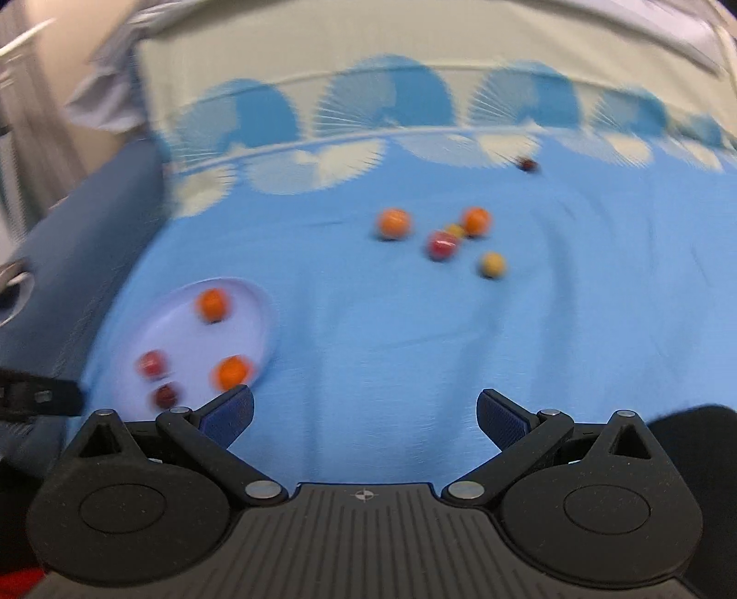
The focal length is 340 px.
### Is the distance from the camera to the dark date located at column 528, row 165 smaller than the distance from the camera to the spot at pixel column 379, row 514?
Nope.

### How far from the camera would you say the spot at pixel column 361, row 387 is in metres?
0.280 meters.

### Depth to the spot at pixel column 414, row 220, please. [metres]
0.434 meters.

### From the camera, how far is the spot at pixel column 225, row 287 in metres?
0.373 meters.

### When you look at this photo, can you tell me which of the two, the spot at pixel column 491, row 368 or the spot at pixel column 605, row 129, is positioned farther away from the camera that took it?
The spot at pixel column 605, row 129.

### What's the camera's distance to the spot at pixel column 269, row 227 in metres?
0.486 meters.

